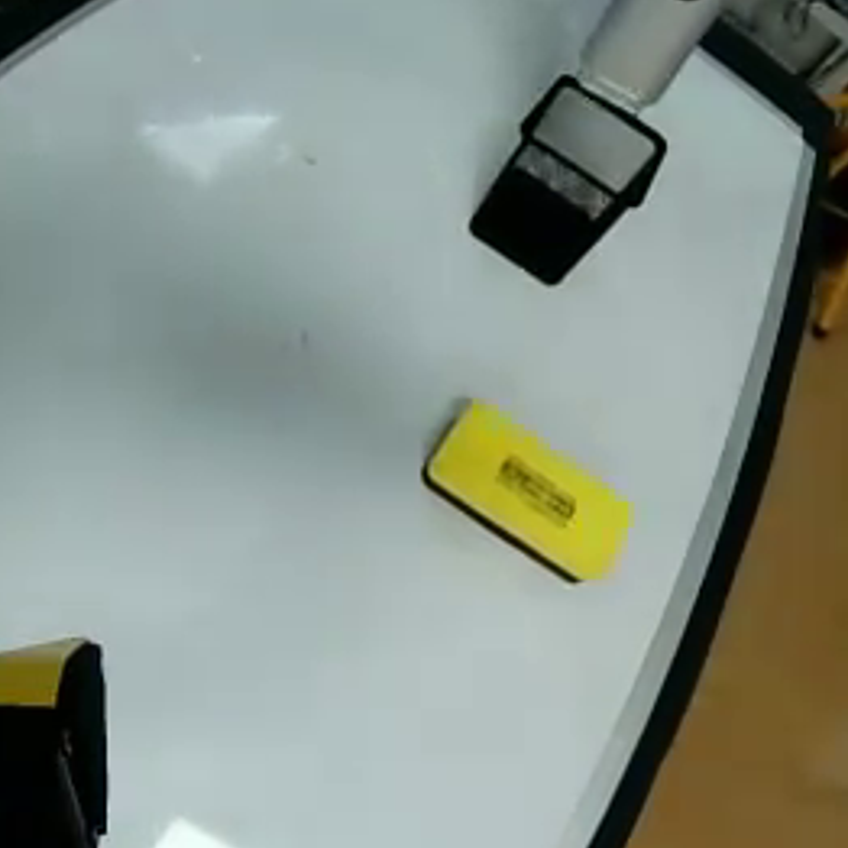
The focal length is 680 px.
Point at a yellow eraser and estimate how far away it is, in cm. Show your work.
Position in the image: (490, 467)
Opposite edges: (444, 436), (615, 552)
Span in pixels = √((615 - 444)² + (552 - 436)²) = 207 px
True span ≈ 11.0 cm
Distance from the camera = focal length · true span / span in pixels = 680 · 11.0 / 207 = 36.1 cm
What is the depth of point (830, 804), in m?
1.161
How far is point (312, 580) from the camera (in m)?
0.314
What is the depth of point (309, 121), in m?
0.432
